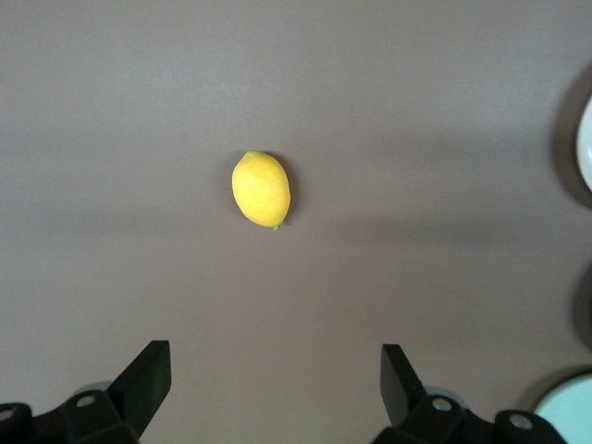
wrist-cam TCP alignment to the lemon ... 3.2 centimeters left, then 9.2 centimeters up
